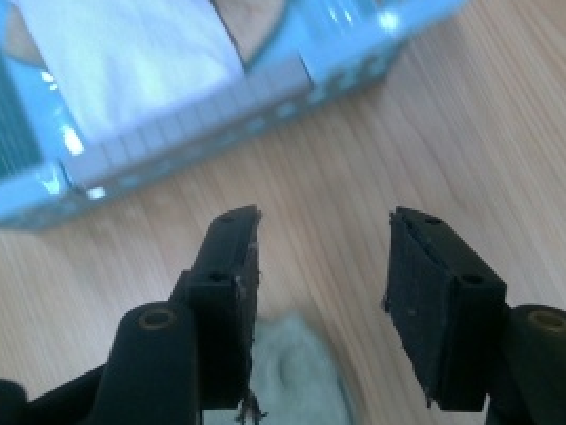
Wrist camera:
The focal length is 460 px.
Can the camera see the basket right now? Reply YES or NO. YES
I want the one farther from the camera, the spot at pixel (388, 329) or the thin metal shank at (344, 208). thin metal shank not visible
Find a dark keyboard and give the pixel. not in frame
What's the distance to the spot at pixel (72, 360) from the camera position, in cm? 20.8
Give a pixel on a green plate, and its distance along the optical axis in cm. not visible
